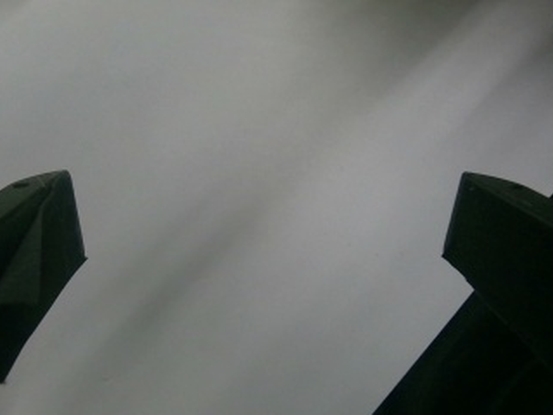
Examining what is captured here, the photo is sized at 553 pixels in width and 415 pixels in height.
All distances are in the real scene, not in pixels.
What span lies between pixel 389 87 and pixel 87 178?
15.9 cm

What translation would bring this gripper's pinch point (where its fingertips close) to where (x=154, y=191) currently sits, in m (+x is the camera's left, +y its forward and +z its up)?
(0.053, 0.064, 0.003)

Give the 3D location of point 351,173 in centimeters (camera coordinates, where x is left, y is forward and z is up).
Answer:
(-3.8, 19.7, 1.7)

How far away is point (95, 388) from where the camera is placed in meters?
0.164

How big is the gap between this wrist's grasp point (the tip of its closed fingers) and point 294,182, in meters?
0.083

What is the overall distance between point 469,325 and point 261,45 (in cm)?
18.4

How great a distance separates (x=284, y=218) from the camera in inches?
7.38

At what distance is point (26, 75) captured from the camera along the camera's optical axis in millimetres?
158

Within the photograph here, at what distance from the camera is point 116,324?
0.547ft

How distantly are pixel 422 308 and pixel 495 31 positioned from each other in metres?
0.159

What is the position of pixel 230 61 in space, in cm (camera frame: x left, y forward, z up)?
(2.3, 18.1, 7.1)

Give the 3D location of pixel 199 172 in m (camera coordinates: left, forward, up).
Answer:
(0.037, 0.177, 0.017)

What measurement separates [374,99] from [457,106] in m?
0.049

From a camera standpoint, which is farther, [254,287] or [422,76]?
[422,76]

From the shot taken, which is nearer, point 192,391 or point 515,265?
point 515,265

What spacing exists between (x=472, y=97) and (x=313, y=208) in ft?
0.364

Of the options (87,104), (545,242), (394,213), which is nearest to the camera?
(545,242)

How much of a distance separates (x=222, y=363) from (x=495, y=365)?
150 millimetres

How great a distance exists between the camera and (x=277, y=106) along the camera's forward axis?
0.187 m

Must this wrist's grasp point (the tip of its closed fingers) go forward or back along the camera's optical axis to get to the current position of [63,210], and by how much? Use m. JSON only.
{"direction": "back", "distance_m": 0.030}

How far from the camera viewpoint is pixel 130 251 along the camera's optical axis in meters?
0.169

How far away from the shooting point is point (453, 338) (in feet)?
0.683

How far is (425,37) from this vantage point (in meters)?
0.208

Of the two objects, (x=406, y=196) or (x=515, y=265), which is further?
(x=406, y=196)

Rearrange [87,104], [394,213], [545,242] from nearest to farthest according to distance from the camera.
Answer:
1. [545,242]
2. [87,104]
3. [394,213]

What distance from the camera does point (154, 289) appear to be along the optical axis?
0.562 feet

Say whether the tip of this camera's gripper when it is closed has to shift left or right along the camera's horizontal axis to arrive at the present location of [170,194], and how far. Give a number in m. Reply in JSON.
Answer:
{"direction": "left", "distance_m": 0.046}
